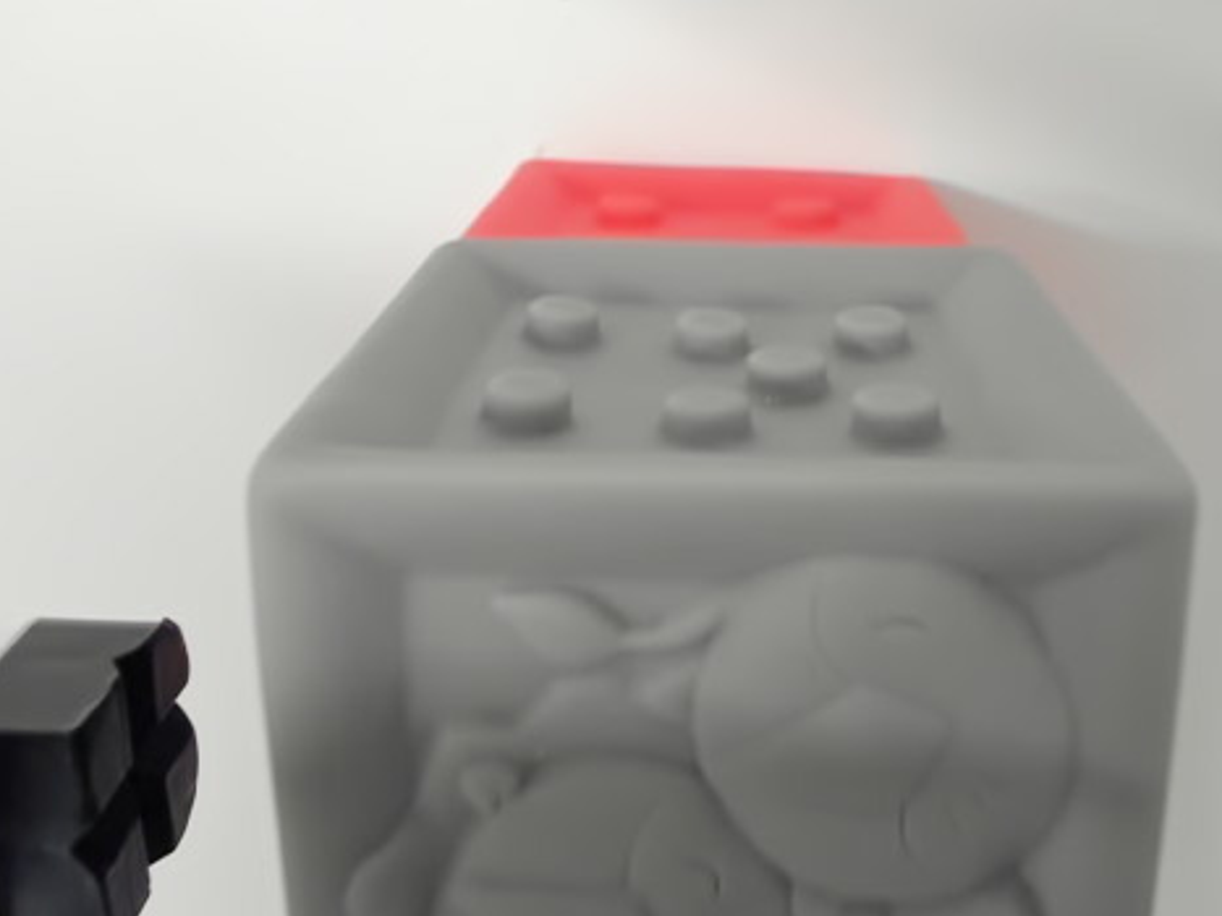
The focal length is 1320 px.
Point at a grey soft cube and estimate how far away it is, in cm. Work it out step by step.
Location: (760, 561)
Opposite edges: (257, 590), (1184, 590)
Size in the image = 1184 − 257 = 927 px
Physical size ≈ 5.3 cm
Depth = focal length × physical size / size in the image = 1320 × 5.3 / 927 = 7.5 cm
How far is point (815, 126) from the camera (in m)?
0.171
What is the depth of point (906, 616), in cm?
7.7
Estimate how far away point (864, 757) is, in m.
0.080
